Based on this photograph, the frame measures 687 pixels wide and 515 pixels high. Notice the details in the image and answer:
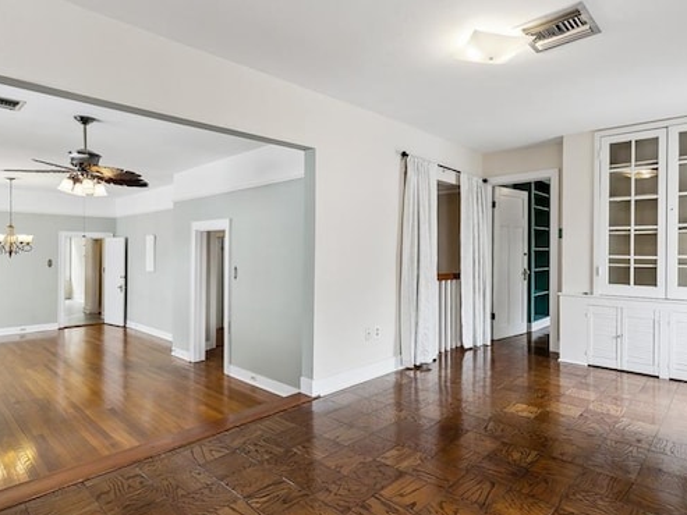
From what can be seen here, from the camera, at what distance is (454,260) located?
6.23 meters

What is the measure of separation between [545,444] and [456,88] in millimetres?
2840

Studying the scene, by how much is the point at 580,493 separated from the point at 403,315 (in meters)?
2.51

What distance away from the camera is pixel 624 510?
1.96 metres

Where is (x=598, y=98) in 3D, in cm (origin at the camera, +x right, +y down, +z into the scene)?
(231, -144, 352)

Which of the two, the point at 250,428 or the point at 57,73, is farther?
the point at 250,428

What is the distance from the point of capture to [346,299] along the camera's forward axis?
3953mm

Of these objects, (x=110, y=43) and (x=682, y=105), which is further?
(x=682, y=105)

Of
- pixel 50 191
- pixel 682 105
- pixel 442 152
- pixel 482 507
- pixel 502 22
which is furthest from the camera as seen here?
pixel 50 191

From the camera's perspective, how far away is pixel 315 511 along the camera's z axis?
2.07 metres

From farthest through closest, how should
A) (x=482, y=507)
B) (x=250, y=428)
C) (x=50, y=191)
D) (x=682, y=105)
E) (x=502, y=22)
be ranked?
1. (x=50, y=191)
2. (x=682, y=105)
3. (x=250, y=428)
4. (x=502, y=22)
5. (x=482, y=507)

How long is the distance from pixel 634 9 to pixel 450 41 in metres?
1.04

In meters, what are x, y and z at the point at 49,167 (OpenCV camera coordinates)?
(-4.51, -1.39, 6.66)

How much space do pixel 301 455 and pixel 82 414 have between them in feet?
9.45

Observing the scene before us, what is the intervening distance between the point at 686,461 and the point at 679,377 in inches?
77.1

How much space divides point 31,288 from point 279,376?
22.3 feet

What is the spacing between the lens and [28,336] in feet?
27.6

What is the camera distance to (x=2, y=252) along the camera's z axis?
8521 mm

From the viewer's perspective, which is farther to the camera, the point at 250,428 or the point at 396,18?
the point at 250,428

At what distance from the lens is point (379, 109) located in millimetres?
4061

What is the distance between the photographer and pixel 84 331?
8.90 meters

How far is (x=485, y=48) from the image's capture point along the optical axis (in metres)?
2.56

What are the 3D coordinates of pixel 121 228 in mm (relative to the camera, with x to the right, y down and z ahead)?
(-5009, -658, 9734)
